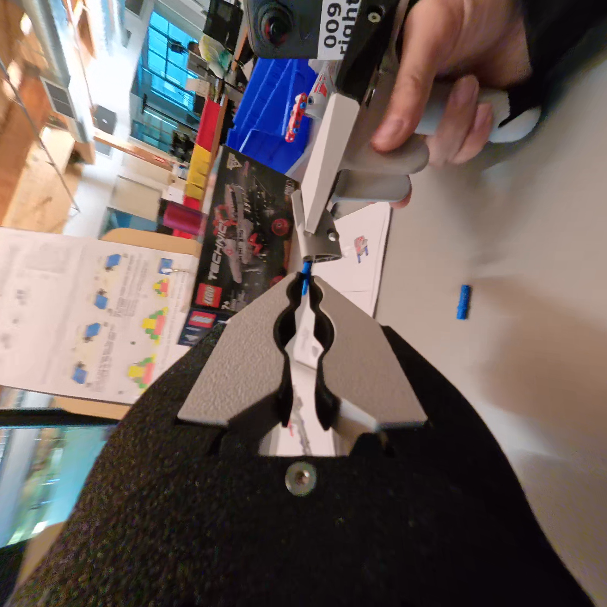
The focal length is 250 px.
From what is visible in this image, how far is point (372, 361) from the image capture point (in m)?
0.081

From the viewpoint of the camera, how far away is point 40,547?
4.068ft

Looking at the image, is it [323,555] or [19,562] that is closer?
[323,555]

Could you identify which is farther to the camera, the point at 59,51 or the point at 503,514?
the point at 59,51

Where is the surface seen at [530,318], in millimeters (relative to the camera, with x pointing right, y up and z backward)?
(129, -9, -145)

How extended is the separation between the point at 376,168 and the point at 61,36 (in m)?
5.598

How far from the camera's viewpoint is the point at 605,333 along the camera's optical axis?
0.393 ft

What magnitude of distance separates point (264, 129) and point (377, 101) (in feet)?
2.101

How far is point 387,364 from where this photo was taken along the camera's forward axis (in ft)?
0.262

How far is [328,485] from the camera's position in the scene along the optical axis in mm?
49

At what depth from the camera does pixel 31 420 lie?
0.646m

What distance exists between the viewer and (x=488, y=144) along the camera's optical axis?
0.184 meters

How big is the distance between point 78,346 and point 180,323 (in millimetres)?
177

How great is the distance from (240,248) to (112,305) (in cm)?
27.8

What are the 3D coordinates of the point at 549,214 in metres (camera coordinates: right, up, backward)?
(0.142, 0.052, -0.147)

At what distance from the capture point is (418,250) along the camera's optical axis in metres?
0.218

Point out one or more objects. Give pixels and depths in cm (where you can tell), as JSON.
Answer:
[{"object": "grey angled brick", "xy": [320, 244], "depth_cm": 13.6}, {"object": "thin blue plastic pin", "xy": [306, 276]}]
